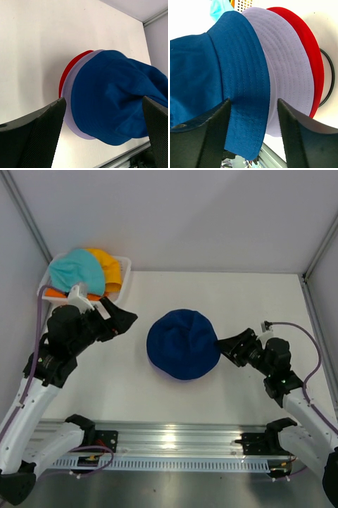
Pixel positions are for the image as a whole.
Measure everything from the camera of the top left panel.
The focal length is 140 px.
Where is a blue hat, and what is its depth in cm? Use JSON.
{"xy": [114, 96], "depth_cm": 26.8}
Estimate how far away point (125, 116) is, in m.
0.26
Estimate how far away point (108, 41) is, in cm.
64.5
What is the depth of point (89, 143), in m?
0.47
